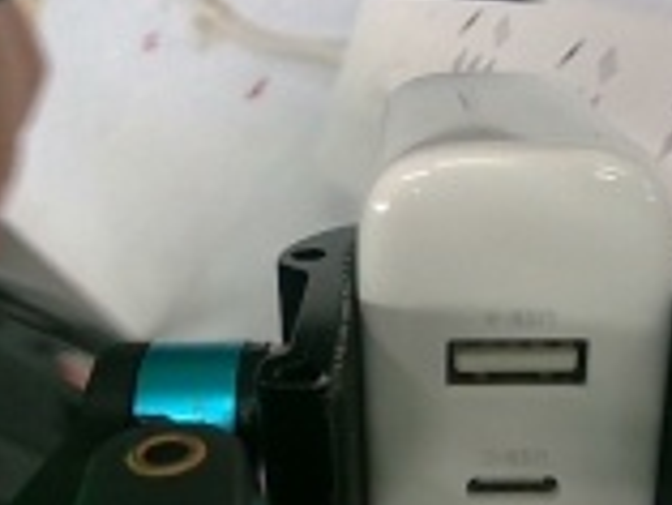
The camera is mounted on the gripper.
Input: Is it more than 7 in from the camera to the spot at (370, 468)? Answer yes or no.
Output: No
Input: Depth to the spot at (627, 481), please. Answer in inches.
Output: 3.9 in
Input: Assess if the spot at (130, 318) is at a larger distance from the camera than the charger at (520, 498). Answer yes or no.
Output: Yes
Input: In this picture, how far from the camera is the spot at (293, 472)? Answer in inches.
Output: 3.3 in
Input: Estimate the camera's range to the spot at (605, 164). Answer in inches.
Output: 3.5 in
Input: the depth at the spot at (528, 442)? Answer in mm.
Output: 99 mm
